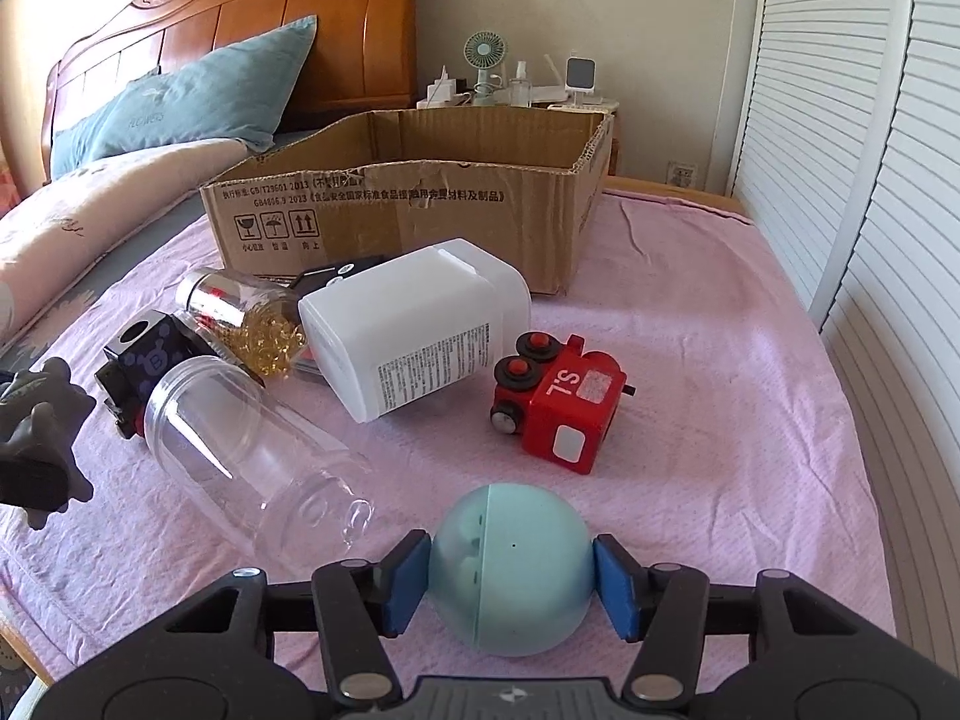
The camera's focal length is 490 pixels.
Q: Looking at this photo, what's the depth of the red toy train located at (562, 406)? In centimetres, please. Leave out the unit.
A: 17.8
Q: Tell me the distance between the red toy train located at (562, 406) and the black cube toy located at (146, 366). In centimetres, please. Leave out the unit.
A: 19.4
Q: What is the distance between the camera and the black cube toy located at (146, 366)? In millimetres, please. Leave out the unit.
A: 186
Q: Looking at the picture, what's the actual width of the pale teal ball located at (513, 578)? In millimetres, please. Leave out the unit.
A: 44
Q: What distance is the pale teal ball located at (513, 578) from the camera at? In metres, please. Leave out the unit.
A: 0.116
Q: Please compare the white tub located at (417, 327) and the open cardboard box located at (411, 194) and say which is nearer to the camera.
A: white tub
